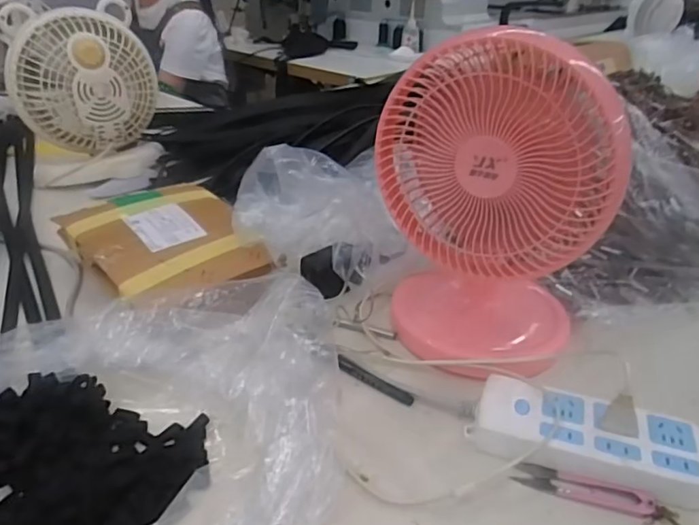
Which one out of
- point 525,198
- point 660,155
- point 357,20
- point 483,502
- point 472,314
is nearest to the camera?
point 483,502

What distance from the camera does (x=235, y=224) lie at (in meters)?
0.641

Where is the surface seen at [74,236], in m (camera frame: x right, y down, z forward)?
(-0.322, -0.031, 0.636)

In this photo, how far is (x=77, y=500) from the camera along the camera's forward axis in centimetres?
38.1

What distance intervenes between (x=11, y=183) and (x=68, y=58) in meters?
0.251

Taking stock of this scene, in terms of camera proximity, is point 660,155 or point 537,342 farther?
point 660,155

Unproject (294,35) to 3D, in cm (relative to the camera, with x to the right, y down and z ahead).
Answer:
(-21.4, -87.4, 209.5)

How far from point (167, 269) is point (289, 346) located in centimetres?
20.7

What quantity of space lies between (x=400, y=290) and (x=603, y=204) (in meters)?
0.263

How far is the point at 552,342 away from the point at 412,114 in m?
0.283

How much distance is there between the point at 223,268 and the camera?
61.6cm

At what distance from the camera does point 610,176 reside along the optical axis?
41.9cm

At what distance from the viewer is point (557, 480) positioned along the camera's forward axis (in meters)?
0.437

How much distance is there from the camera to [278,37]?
7.701 ft

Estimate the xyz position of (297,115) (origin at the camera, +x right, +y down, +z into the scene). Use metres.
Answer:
(-0.101, -0.286, 1.060)

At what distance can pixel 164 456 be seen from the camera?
43.5cm

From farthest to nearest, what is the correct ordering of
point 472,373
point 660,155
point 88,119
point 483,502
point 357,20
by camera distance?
point 357,20 > point 88,119 > point 660,155 > point 472,373 > point 483,502

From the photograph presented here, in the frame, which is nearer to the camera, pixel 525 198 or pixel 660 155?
pixel 525 198

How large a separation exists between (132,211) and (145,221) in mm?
31

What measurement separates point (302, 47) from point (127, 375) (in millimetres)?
1849

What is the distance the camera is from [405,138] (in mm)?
499

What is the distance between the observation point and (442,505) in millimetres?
417

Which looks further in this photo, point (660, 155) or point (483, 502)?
point (660, 155)
